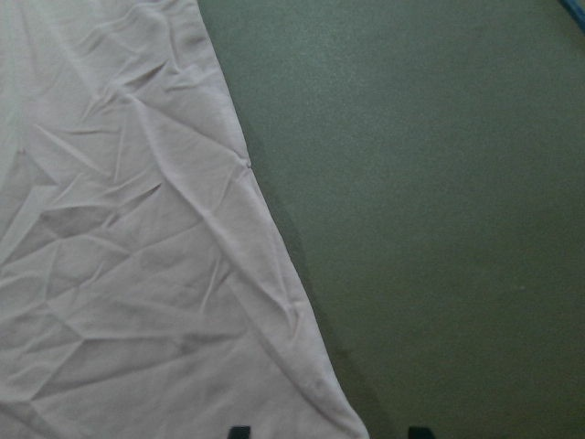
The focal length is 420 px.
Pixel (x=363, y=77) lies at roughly 210 millimeters from the camera.
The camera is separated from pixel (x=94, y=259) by 196 millimeters.
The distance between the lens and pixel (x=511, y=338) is 162 millimeters.
